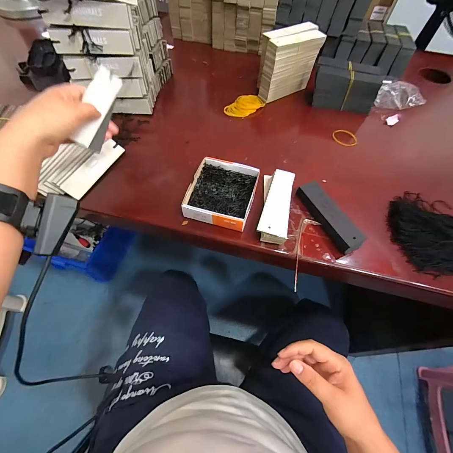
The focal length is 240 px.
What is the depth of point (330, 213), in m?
0.361
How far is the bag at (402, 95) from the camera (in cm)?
56.9
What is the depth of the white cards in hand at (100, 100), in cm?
34.3
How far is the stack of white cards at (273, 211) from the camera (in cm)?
37.9
